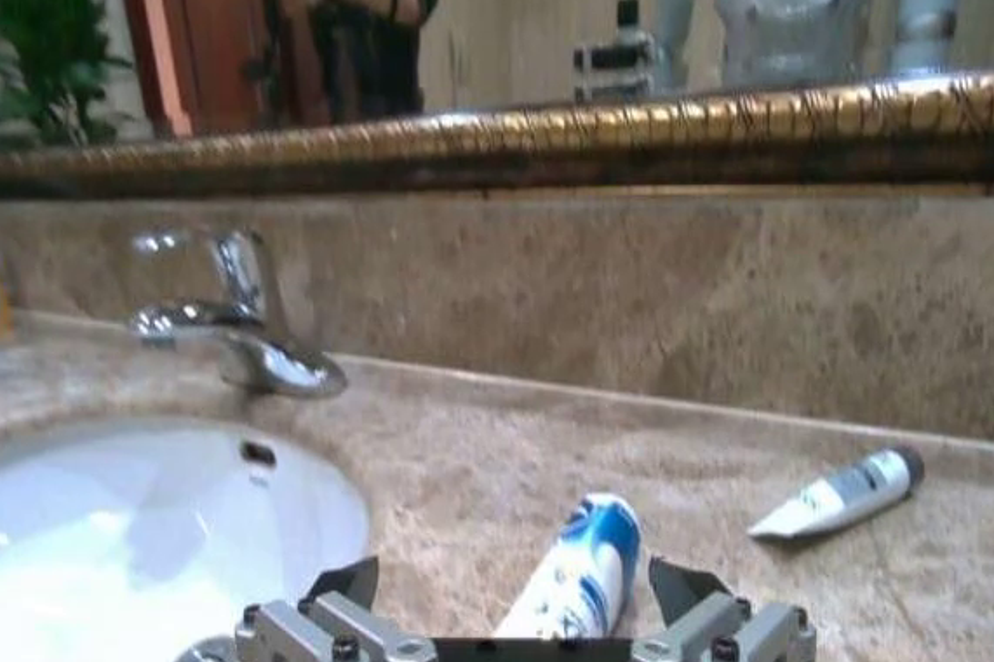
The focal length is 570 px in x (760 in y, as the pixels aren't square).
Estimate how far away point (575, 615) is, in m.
0.234
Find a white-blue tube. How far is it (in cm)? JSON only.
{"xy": [582, 563], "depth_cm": 25.3}
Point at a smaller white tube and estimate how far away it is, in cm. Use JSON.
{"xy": [838, 493], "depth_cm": 31.8}
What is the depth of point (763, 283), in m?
0.414
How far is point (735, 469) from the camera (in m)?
0.381
